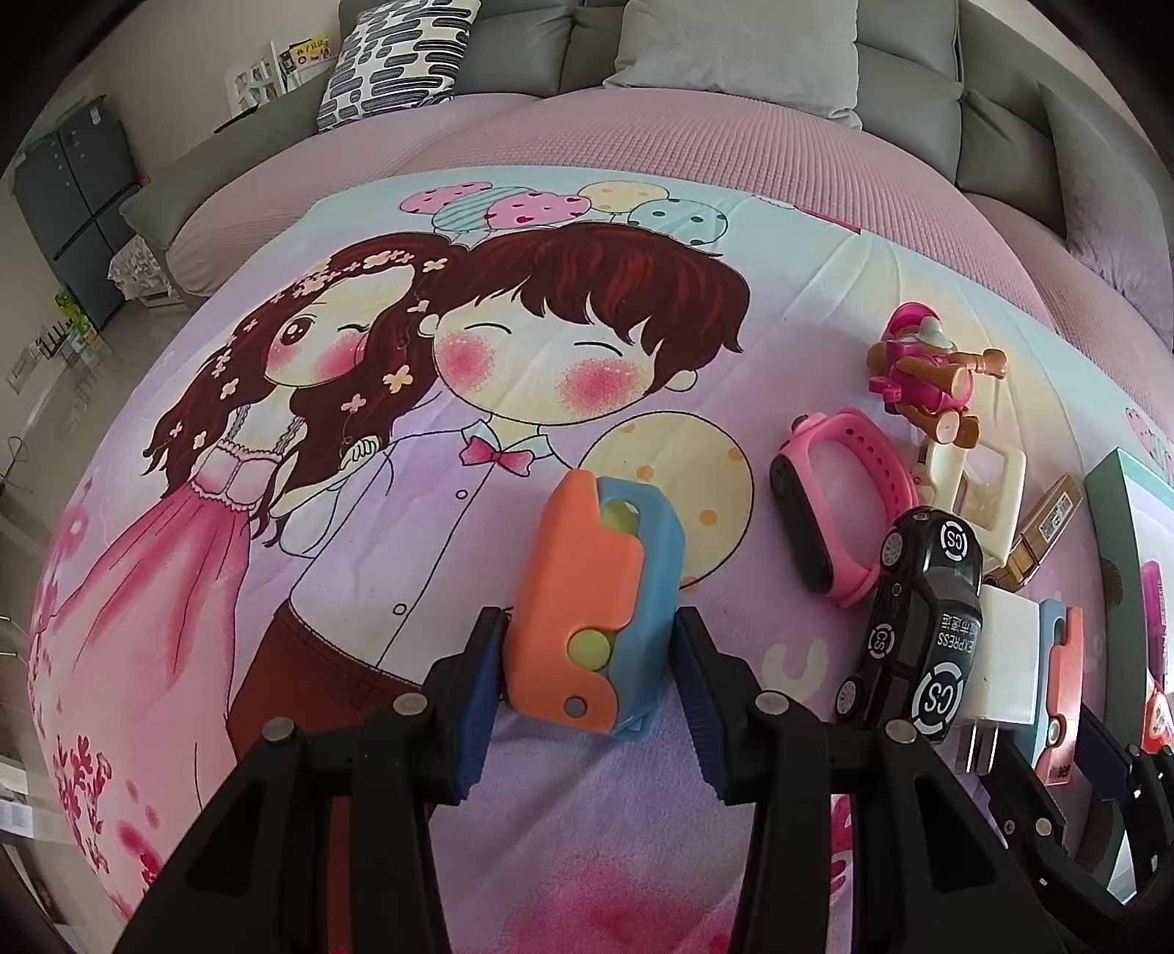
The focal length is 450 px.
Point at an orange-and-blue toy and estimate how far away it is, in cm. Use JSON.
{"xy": [585, 654], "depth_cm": 10.1}
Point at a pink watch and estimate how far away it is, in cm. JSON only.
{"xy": [829, 571], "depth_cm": 11.4}
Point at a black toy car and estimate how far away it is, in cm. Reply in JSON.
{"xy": [919, 647], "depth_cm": 8.5}
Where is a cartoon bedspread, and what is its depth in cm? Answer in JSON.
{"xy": [352, 442], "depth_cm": 15.9}
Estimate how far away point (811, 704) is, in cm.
10.8
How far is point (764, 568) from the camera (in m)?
0.130
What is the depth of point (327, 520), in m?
0.144
